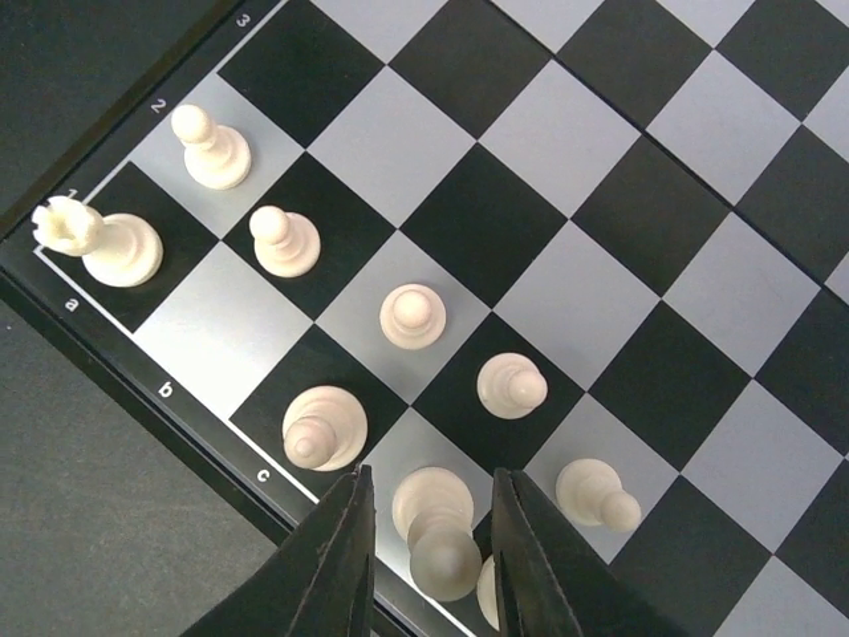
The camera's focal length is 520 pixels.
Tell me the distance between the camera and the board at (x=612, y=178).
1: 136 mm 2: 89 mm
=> 1
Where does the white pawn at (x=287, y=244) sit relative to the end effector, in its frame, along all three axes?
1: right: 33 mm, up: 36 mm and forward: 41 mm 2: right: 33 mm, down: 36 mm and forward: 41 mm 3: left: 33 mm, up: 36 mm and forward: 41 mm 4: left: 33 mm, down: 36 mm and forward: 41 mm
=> 3
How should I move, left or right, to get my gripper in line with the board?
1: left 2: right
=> 2
